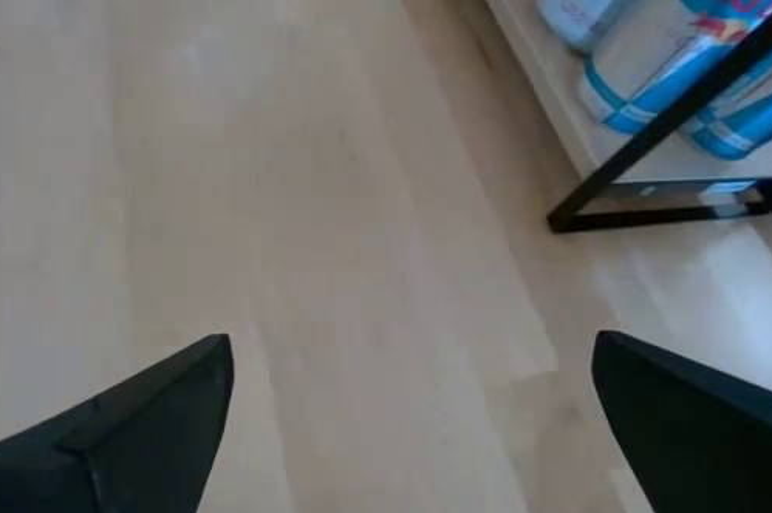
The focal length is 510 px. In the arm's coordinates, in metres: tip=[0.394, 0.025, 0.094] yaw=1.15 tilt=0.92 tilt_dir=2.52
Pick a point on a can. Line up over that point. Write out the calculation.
Can: at (675, 36)
Going straight down, the gripper lands at: (320, 454)
Gap right in the picture ≈ 0.134 m
Gap up in the picture ≈ 0.167 m
Picture right, in the arm's axes = (cos(yaw), sin(yaw)) = (cos(1.15), sin(1.15)) = (0.408, 0.913)
Picture up, in the arm's axes = (-sin(yaw), cos(yaw)) = (-0.913, 0.408)
Move = gap right × picture right + gap up × picture up = 0.134 × (0.408, 0.913) + 0.167 × (-0.913, 0.408) = (-0.098, 0.190) m
Target = tip + move = (0.394, 0.025) + (-0.098, 0.190) = (0.296, 0.215) m
Distance to move = √((-0.098)² + 0.190²) = 0.214 m
Lined up already (within 0.02 m)? 0.214 ≥ 0.02, so no
